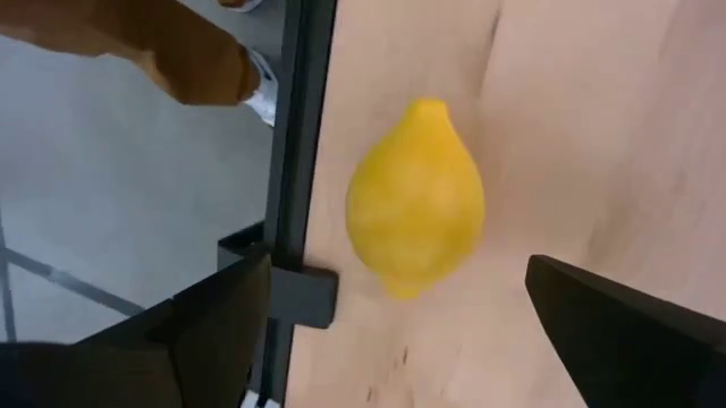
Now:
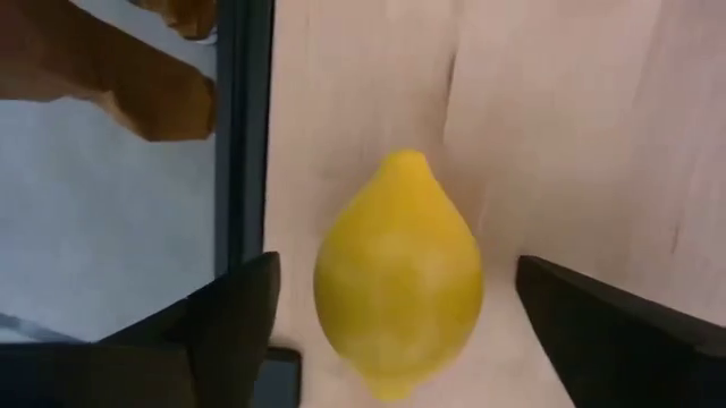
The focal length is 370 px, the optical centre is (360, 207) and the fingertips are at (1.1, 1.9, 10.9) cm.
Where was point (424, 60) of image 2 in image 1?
[471, 20]
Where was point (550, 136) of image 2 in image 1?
[573, 93]
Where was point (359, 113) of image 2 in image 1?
[409, 65]
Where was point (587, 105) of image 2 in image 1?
[607, 67]
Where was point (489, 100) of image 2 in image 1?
[524, 58]
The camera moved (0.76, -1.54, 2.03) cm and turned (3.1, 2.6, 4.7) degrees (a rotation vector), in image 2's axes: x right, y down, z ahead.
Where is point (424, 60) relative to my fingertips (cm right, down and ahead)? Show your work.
In image 1: (471, 20)
Lens distortion: small, but the shift is too small to rely on once the turn is undone
Estimated depth ~ 10.0 cm
Right of the camera = (x - centre x) * depth / focal length = (424 - 360) * 10.0 / 370 = 1.7 cm
Down from the camera = (y - centre y) * depth / focal length = (60 - 207) * 10.0 / 370 = -4.0 cm
Offset = (right, down, depth) - fingertips = (1.7, -4.0, 10.0) - (1.1, 1.9, 10.9) = (0.6, -5.9, -0.9) cm
Would the fingertips close on that exact spot? no
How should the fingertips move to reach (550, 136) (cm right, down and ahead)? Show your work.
In image 1: (573, 93)
Lens distortion: small
With the camera's turn undone = (573, 93) rotated by (-3.1, -2.6, -4.7) degrees = (539, 101)
Shift in y = 101 - 136 = -35 px
Pixels from centre = 101 - 207 = -106 px
Depth = (focal length * move down - pixels from centre * move ahead) / shift = (370 * (-1.54) - (-106) * 2.03) / (-35) = (-569.8 - (-215.18)) / (-35) = -354.62 / (-35) = 10.1 cm
Right of the camera = (x - centre x) * depth / focal length = (550 - 360) * 10.1 / 370 = 5.2 cm
Down from the camera = (y - centre y) * depth / focal length = (136 - 207) * 10.1 / 370 = -1.9 cm
Offset = (right, down, depth) - fingertips = (5.2, -1.9, 10.1) - (1.1, 1.9, 10.9) = (4.1, -3.8, -0.8) cm
Would the fingertips close on that exact spot? no
